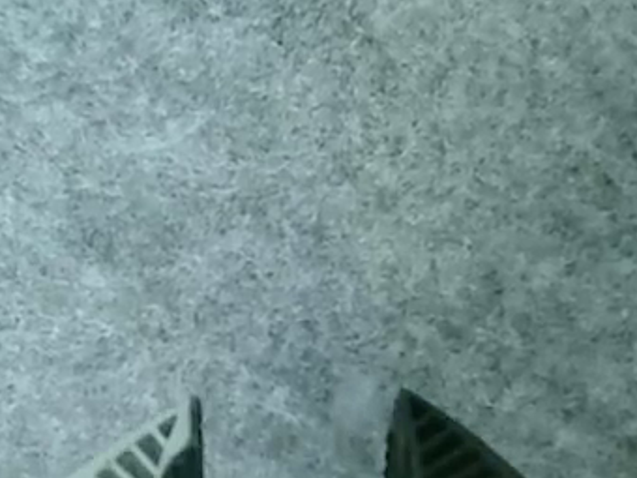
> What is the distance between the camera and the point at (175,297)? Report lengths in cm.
15.8
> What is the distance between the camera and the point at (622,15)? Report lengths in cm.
16.5
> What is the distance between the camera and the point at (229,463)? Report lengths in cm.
15.9
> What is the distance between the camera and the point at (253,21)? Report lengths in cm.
15.9
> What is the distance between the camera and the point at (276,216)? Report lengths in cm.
16.0
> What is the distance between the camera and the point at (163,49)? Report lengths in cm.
15.8
